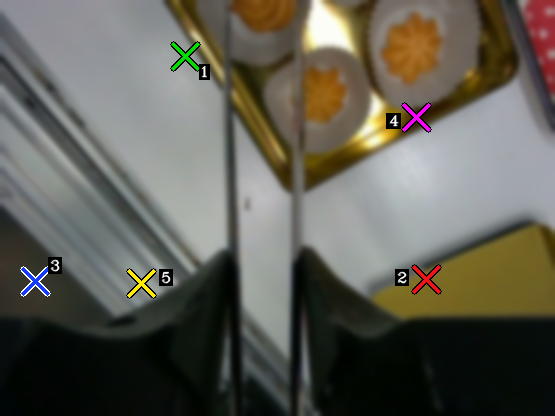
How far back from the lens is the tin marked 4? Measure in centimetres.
24.5cm

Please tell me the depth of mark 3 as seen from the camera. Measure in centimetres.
36.7cm

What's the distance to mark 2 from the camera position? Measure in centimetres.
32.2cm

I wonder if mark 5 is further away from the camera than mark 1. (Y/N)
Y

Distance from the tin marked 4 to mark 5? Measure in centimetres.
30.6cm

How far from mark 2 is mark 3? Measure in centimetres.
40.5cm

